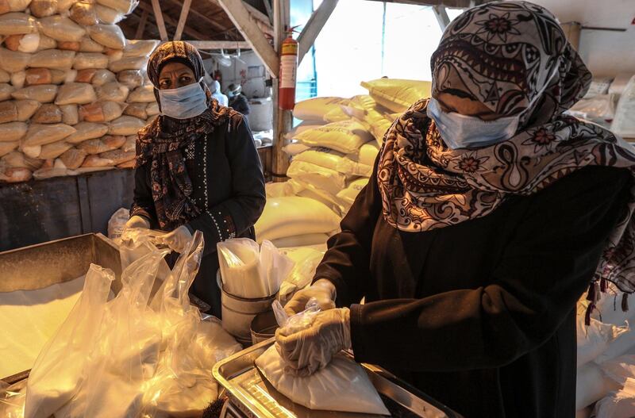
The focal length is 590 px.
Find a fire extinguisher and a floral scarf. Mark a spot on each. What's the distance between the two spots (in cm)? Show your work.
Fire extinguisher: at (287, 72), depth ≈ 360.4 cm
Floral scarf: at (175, 141), depth ≈ 213.9 cm
Gap across the image ≈ 68.2 cm
Depth gap = 360.4 − 213.9 = 146.5 cm
Straight-line distance = √(gap across the image² + depth gap²) = √(68.2² + 146.5²) = 161.6 cm
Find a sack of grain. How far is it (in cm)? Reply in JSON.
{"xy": [337, 136], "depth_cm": 328.9}
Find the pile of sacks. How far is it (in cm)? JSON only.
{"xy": [332, 159], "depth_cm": 327.7}
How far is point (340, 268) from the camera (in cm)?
160.2
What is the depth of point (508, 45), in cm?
133.3
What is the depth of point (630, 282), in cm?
147.0
